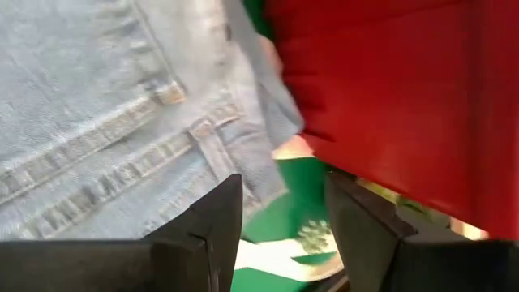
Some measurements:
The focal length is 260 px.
how far ahead along the gripper direction is the red bin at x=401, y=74
I need it in centimetres. Round it.
Answer: roughly 6 centimetres
Please say whether the light blue garment at x=138, y=96 lies to the right of the robot's hand. True or false?
Answer: false
remaining TCP advance to the light blue garment at x=138, y=96? I need it in centimetres. Round it.
Answer: roughly 11 centimetres
Looking at the gripper, is the red bin off to its left or its right?
Answer: right
